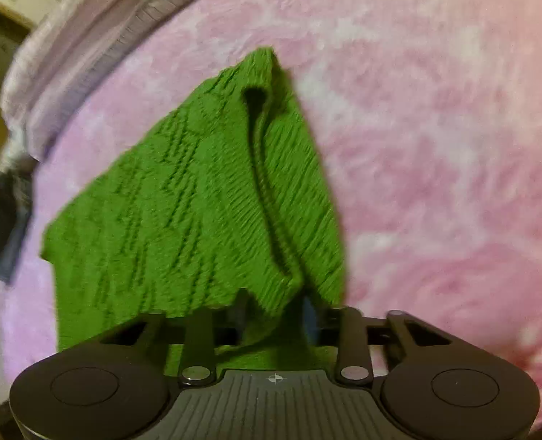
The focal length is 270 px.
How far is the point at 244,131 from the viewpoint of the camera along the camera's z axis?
19.7 cm

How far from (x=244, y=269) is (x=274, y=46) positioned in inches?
9.79

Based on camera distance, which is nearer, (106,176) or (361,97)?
(361,97)

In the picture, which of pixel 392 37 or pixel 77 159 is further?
pixel 77 159

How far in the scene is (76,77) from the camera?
17.55 inches

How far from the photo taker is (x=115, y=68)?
0.479 meters

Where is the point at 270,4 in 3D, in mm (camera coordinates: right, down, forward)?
(-3, -310, 295)

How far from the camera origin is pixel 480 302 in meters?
0.117

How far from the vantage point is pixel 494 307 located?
11.1 centimetres

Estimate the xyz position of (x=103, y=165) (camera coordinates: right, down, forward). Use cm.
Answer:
(-27.0, -9.0, 36.7)

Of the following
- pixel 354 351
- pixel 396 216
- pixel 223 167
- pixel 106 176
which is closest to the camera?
pixel 354 351

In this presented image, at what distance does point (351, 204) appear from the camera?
6.75 inches

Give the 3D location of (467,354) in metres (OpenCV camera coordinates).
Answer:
(0.054, 0.037, 0.052)

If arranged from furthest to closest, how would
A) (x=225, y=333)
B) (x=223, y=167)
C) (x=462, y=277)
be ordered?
(x=223, y=167)
(x=462, y=277)
(x=225, y=333)

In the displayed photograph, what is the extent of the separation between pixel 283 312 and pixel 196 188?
0.108 metres

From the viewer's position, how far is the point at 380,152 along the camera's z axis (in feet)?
0.565

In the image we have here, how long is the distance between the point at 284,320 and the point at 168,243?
103 millimetres

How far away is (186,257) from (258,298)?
0.205ft

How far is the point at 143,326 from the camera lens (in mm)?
78

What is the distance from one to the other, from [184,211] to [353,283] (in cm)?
12.6

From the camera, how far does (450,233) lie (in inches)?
5.39

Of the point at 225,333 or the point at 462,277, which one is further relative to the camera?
the point at 462,277

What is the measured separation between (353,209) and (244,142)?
0.092 metres
